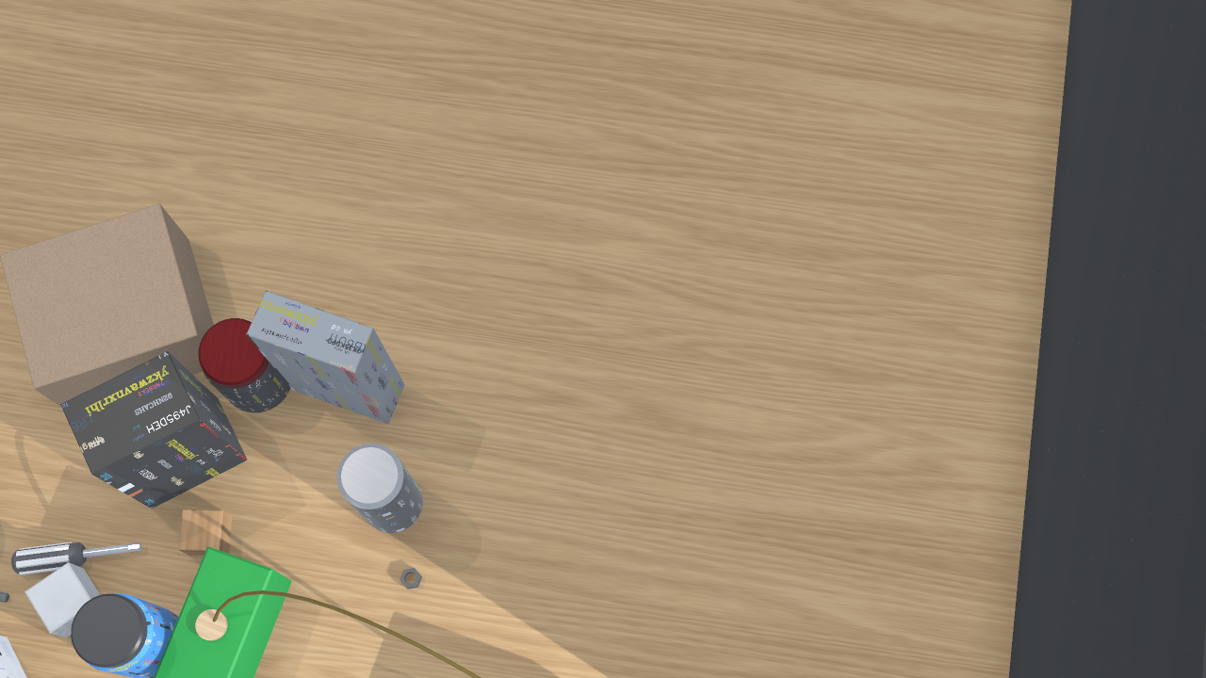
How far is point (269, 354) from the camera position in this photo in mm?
1301

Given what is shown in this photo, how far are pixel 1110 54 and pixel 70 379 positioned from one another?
90.4 centimetres

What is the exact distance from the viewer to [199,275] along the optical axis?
57.57 inches

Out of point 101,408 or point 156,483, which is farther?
point 156,483

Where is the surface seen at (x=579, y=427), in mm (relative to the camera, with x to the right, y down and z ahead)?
(-20, 78, 1423)

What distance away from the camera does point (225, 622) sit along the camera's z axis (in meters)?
1.296

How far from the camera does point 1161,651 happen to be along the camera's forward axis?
0.970 meters

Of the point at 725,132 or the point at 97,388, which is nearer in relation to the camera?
the point at 97,388

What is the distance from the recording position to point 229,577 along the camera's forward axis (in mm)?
1311

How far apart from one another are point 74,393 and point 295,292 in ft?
0.688

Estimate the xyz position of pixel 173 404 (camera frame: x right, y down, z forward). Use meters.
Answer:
(-0.335, 0.051, 1.263)

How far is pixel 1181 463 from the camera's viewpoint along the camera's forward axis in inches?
38.82

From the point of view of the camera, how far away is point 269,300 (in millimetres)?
1261

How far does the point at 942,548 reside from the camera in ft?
4.562

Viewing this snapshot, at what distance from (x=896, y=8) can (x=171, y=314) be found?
722 mm

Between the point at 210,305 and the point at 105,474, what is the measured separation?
0.778ft
